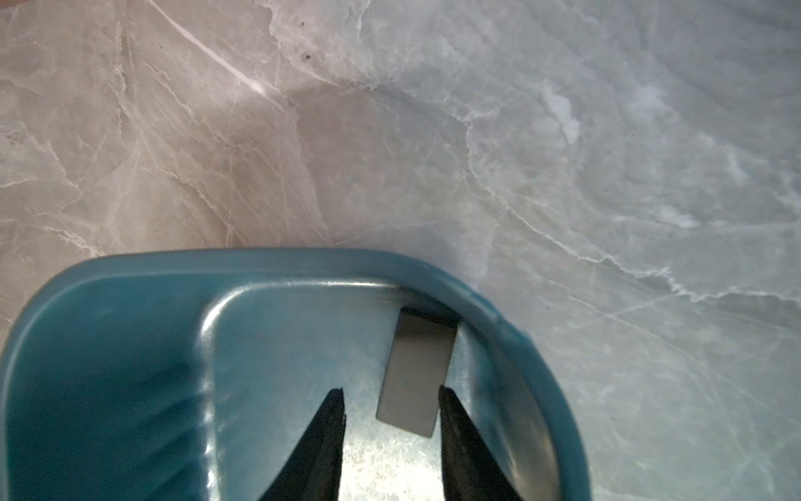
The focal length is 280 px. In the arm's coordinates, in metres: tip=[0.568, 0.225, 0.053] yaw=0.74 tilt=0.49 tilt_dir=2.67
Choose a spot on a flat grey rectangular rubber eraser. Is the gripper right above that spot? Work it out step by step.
Flat grey rectangular rubber eraser: at (416, 373)
Spot straight below the gripper: (402, 377)
Error right in the picture ≈ 0.006 m
Error up in the picture ≈ 0.002 m
Picture right, in the arm's axes = (cos(yaw), sin(yaw)) = (cos(0.74), sin(0.74)) = (0.738, 0.674)
Picture up, in the arm's axes = (-sin(yaw), cos(yaw)) = (-0.674, 0.738)
Move = error right · picture right + error up · picture up = 0.006 · (0.738, 0.674) + 0.002 · (-0.674, 0.738) = (0.003, 0.006) m
Goal = tip + move = (0.568, 0.225) + (0.003, 0.006) = (0.571, 0.231) m
Distance to move = √(0.003² + 0.006²) = 0.007 m
Lined up (within 0.02 m)? 0.007 < 0.02, so yes
